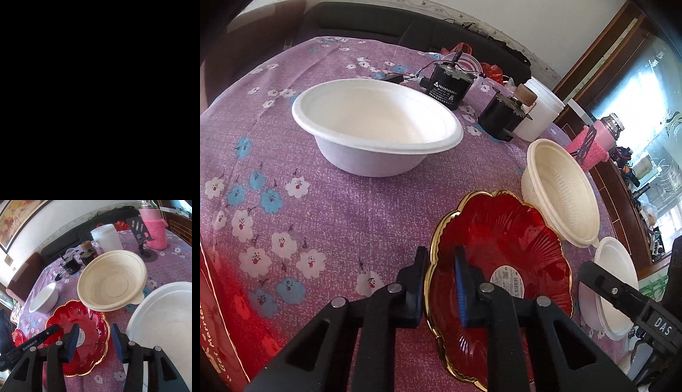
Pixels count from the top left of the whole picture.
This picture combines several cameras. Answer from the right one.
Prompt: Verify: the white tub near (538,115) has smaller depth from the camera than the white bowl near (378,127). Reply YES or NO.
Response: NO

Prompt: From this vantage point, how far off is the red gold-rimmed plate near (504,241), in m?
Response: 0.156

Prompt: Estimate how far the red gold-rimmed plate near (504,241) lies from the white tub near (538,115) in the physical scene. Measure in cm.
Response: 23.9

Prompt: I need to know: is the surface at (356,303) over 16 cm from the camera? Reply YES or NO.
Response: NO

